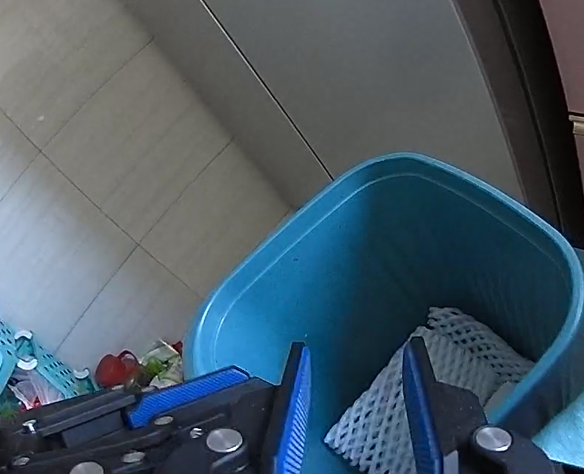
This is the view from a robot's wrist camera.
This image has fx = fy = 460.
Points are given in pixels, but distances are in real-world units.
Query: Say how far pixel (462, 14) is from pixel (286, 355). No need to be exact. Reply in plain English.
Result: They're about 396 mm apart.
Query: Not the pixel distance, the real one: how far is pixel (89, 472) from pixel (328, 170)? No need to be exact. Reply in plain English.
Result: Approximately 1011 mm.
Query: how far away is pixel (172, 123) from the camera in this shot
No need to be exact. Reply in plain English.
Result: I'd estimate 1263 mm.
Query: Which one is more distant from the lens: pixel (106, 385) or pixel (286, 355)? Reply in plain English.
Result: That's pixel (106, 385).
Query: Give me the depth of pixel (328, 170). No need to be exact. Reply in plain English.
Result: Roughly 1055 mm from the viewpoint.
Query: How much distance separates the camera from pixel (268, 219)? No need to be exact. Reply in plain English.
Result: Maybe 1527 mm.
Query: ok so pixel (89, 472) and pixel (462, 14), which one is further away from the camera in this shot
Reply in plain English.
Result: That would be pixel (462, 14).
Query: Find the distance between pixel (172, 123) and pixel (268, 219). No need to be exact. Reply in plain English.
Result: Around 464 mm, point to point.
